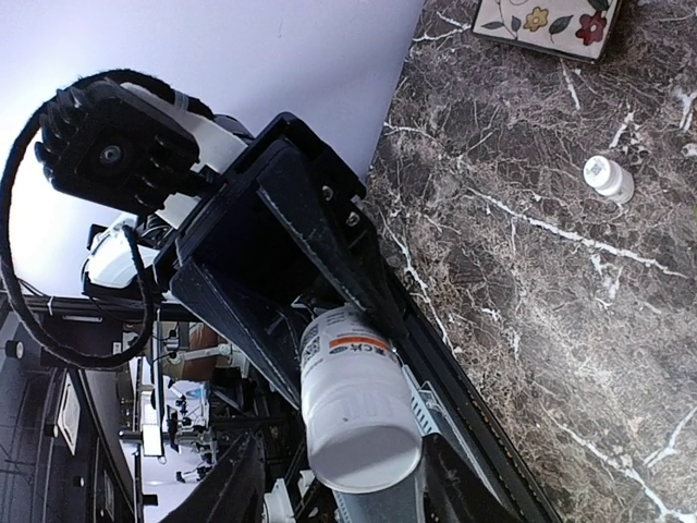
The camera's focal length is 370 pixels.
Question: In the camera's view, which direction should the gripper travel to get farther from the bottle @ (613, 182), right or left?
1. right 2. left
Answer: 2

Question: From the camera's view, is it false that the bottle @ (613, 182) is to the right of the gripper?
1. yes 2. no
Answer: 2

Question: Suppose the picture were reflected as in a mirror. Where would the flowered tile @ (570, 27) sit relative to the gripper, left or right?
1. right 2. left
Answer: 2

